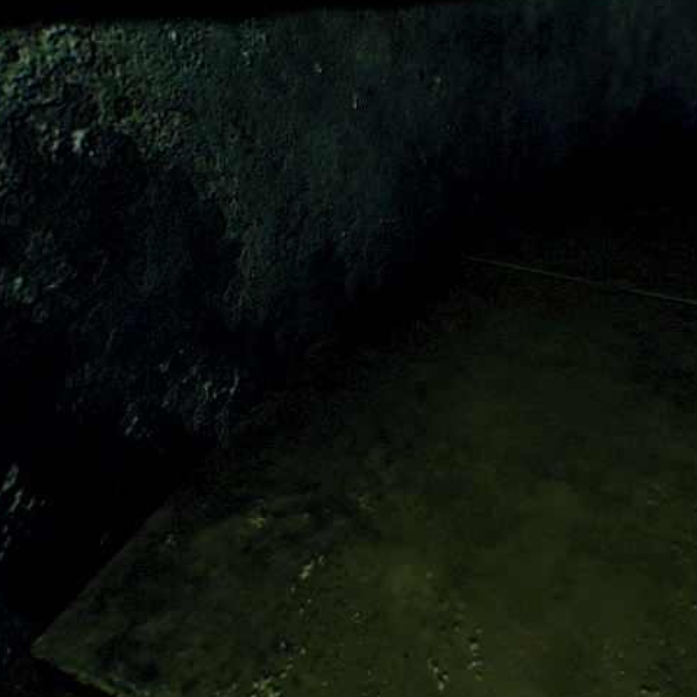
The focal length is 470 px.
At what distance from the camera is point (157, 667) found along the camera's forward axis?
0.81 m

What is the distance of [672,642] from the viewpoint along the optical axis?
0.69 m

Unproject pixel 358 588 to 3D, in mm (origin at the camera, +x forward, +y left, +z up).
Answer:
(847, -21, -411)

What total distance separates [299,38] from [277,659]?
1366 millimetres

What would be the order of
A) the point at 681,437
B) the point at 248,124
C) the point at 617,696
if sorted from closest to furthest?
the point at 617,696
the point at 681,437
the point at 248,124

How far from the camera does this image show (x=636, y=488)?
2.96ft

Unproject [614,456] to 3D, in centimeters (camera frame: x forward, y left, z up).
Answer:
(97, -56, -22)

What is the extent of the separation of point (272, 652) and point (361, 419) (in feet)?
1.73

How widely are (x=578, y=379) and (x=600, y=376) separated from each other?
6 cm

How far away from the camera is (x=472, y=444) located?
42.0 inches

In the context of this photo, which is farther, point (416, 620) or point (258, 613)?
point (258, 613)

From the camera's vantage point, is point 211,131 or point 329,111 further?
point 329,111

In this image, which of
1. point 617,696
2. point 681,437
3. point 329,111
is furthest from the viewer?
point 329,111

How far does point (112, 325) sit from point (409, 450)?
2.19 ft

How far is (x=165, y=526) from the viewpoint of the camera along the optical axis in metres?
1.03

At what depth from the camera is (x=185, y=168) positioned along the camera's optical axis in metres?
0.97

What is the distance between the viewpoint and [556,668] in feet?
2.28

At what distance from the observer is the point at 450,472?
3.33 ft

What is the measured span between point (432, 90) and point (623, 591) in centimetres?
177

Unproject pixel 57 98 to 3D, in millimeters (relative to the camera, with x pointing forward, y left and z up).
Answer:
(736, 458, 398)

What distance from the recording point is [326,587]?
0.86 metres

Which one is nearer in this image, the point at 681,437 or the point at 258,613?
the point at 258,613

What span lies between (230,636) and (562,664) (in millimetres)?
518
